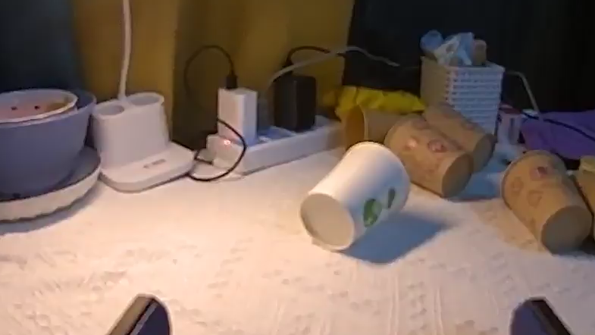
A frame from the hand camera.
Lengthwise, the white paper cup at [367, 186] comes in at around 10 cm.
The power strip sits 55 cm from the camera.
The z-distance from the camera to the white desk lamp is 49 cm.
